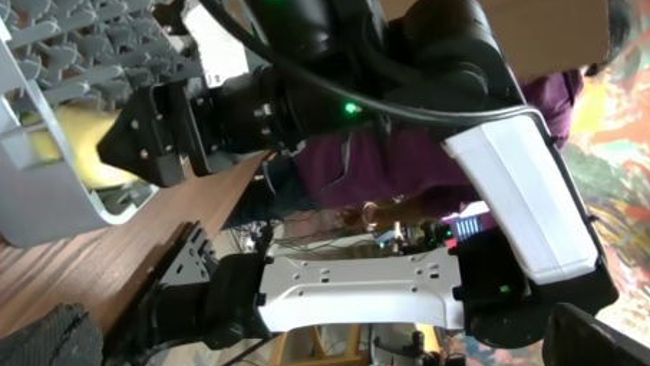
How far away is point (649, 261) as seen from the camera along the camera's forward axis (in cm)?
290.7

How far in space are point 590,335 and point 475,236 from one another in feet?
1.269

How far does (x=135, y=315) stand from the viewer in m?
0.499

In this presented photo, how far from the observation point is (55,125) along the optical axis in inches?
13.39

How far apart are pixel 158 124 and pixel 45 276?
0.232m

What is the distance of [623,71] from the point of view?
264.0 cm

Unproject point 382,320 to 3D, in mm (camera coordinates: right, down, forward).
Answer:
(54, 130, 446)

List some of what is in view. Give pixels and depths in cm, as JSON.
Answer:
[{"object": "cup", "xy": [78, 138], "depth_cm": 38.3}]

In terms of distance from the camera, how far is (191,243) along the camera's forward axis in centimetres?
61.3

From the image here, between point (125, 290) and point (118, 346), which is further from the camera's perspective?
point (125, 290)

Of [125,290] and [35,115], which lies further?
[125,290]

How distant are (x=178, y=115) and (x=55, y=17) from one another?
291 millimetres

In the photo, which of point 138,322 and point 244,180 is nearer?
point 138,322

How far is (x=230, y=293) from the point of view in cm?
47.0

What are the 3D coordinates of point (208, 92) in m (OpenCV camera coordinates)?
(-0.079, -0.061, 0.313)

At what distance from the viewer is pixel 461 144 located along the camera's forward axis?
11.61 inches

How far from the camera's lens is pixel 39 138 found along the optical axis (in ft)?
1.156

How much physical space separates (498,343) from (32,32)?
509 millimetres
